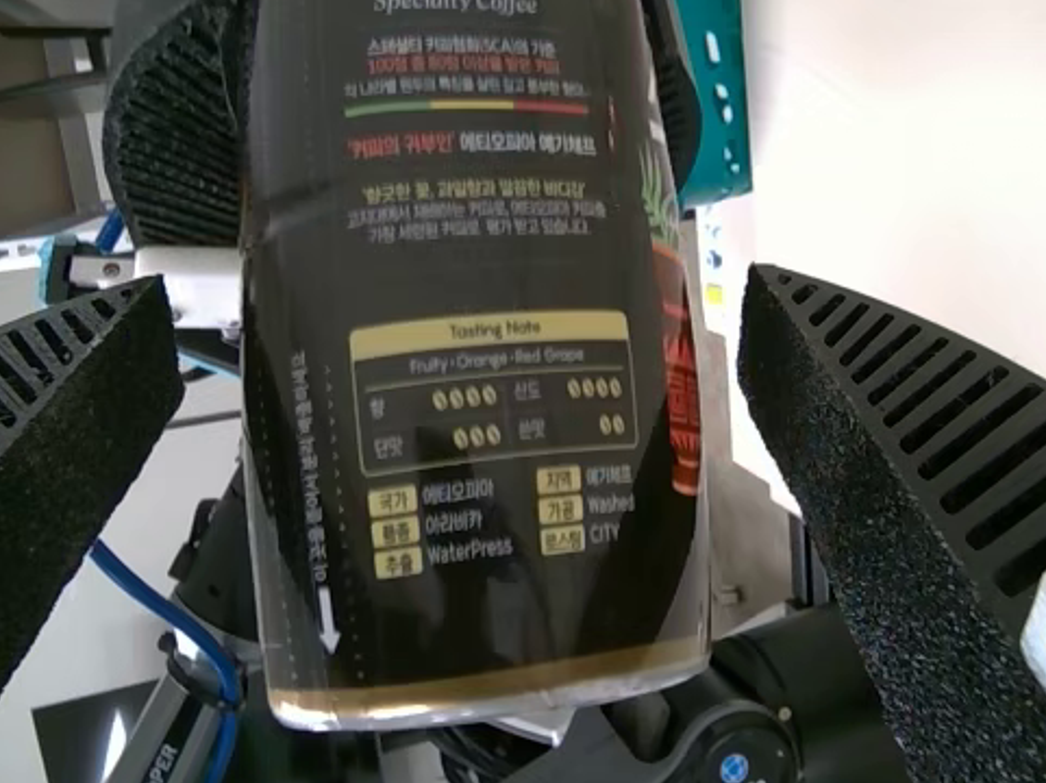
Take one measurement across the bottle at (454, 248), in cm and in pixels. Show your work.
Actual size ≈ 5.6 cm
Edge pixels: (246, 263), (678, 232)
Size in the image = √((678 - 246)² + (263 - 232)²) = 433 px
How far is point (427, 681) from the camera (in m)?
0.09
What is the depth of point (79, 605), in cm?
221.7
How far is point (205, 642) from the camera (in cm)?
34.6
